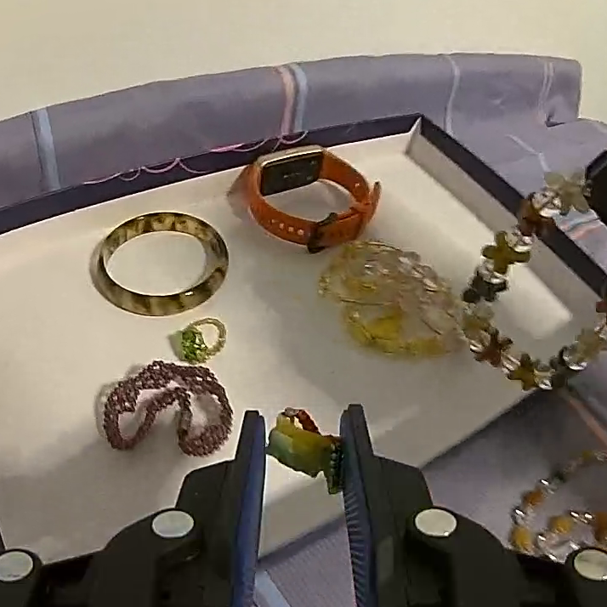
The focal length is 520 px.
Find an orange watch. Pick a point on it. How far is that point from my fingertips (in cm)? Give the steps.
Where the fingertips would meet: pixel (297, 432), depth ≈ 13.1 cm
Orange watch: pixel (298, 167), depth ≈ 28.8 cm
Ahead = object depth − fingertip depth = 28.8 − 13.1 = 15.7 cm
Right of the fingertips ≈ 0.0 cm
Down from the fingertips ≈ -10.7 cm
Distance = √(ahead² + right² + down²) = √(15.7² + 0.0² + (-10.7)²) = 19.0 cm
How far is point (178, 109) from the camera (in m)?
0.305
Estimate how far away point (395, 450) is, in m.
0.196
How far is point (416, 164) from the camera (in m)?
0.338
